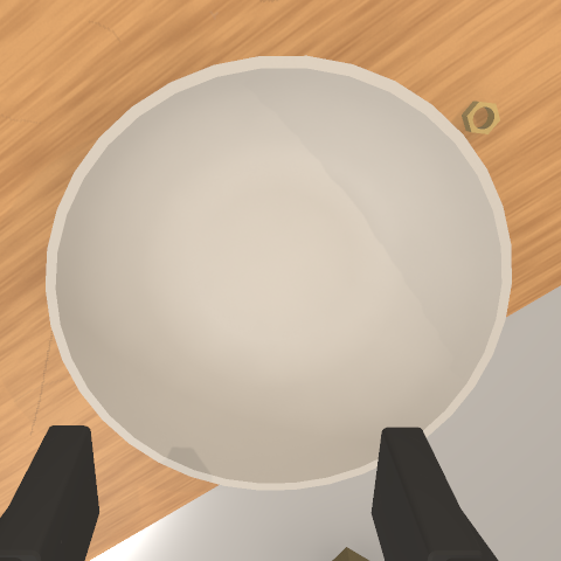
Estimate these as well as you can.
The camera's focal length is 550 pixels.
Operator: In camera terms, does the TCP go up or down to point at the bowl near (277, 271)? Use a full sentence.
Robot: To point straight at the bowl near (277, 271), the robot's hand shifts in its camera picture up.
Operator: How far does point (521, 84) sit to either side of the jaws? Use a full sentence.
Robot: The side offset from the fingertips to point (521, 84) works out to 9.3 centimetres right.
Operator: What is the projected distance from the fingertips to the nut near (490, 120) along the approach direction? Use a full sentence.
Robot: The gripper's remaining advance to be level with the nut near (490, 120) is 8.7 centimetres.
Operator: how much up/down does the arm need to go, in the gripper's frame, to face the nut near (490, 120) straight on
Use a full sentence.
Robot: According to the wrist camera, the nut near (490, 120) sits relative to the claw's center line at 6.7 centimetres up.
Operator: Along the direction of approach, how far does the bowl near (277, 271) lie ahead of the tips? Use a full sentence.
Robot: The gripper's remaining advance to be level with the bowl near (277, 271) is 8.5 centimetres.
Operator: lateral delta fingertips to point (279, 456)
Use a full sentence.
Robot: The arm's lateral step to align the jaws with point (279, 456) is 1.5 centimetres right.
Operator: lateral offset of the bowl near (277, 271) from the end effector's fingertips. Use a full sentence.
Robot: Relative to the jaws, the side-to-side position of the bowl near (277, 271) is 1.4 centimetres right.
